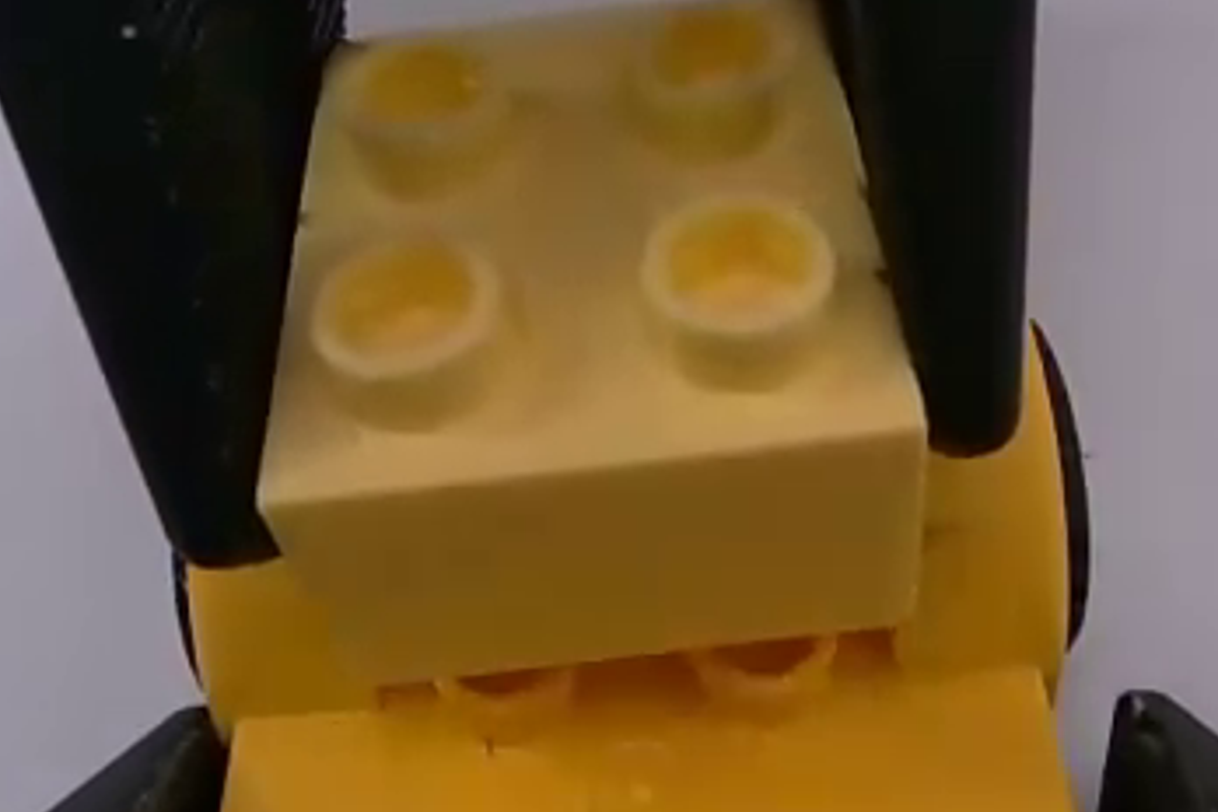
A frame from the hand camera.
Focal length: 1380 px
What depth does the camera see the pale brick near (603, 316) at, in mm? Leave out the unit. 75
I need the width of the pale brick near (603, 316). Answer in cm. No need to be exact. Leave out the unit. 3
